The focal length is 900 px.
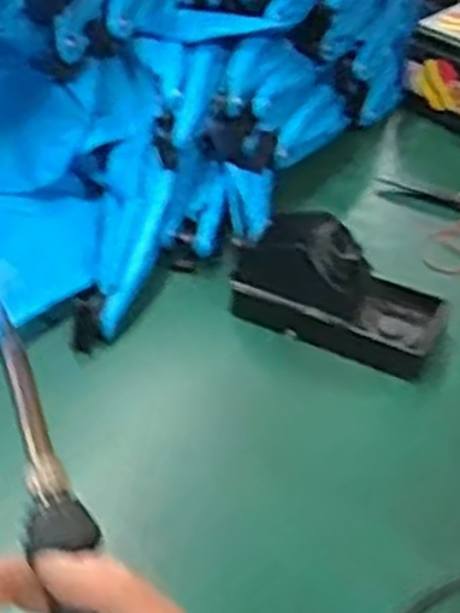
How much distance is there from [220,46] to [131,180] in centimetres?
13.7

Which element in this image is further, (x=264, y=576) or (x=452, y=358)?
(x=452, y=358)

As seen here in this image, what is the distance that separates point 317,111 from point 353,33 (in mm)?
72

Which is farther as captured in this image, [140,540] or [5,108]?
[5,108]

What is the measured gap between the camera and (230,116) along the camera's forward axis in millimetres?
737

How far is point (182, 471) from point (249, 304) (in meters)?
0.15

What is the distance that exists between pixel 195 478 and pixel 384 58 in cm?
44.3

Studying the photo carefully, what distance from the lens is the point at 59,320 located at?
0.66m

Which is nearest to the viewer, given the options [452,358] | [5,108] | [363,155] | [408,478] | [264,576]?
[264,576]

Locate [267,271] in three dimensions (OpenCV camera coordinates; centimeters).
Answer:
(2.8, -2.5, 66.2)

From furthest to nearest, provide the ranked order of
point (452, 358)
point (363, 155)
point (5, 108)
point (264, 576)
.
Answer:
point (363, 155) > point (5, 108) > point (452, 358) > point (264, 576)

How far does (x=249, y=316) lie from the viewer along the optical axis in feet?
2.27

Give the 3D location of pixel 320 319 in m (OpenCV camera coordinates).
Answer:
(0.067, 0.010, 0.663)

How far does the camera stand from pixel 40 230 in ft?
2.42

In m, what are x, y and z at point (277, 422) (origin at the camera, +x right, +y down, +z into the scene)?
(0.033, 0.080, 0.623)

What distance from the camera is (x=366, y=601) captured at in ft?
1.72

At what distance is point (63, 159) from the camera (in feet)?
2.41

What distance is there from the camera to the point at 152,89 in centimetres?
75.5

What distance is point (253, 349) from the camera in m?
0.68

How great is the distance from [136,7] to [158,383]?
0.31 metres

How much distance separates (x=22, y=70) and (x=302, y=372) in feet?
1.15

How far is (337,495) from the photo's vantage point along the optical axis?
0.58 m

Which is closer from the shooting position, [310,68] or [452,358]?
[452,358]
